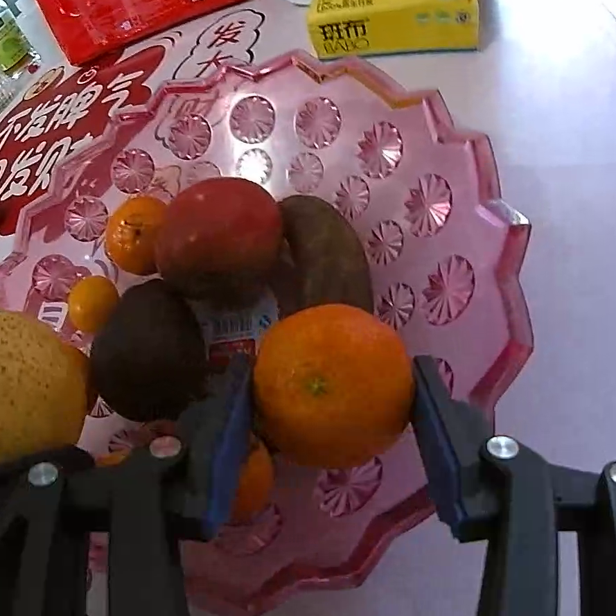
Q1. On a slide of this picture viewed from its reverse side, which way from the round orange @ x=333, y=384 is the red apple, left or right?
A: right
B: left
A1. A

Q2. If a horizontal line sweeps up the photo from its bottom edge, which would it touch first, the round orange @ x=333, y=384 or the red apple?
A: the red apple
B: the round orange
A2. B

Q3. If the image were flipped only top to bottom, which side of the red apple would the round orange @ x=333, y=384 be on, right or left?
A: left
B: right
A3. B

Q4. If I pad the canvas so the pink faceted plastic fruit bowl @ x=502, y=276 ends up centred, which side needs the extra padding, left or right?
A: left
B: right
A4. B

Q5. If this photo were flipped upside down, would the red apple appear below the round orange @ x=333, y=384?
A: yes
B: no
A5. A

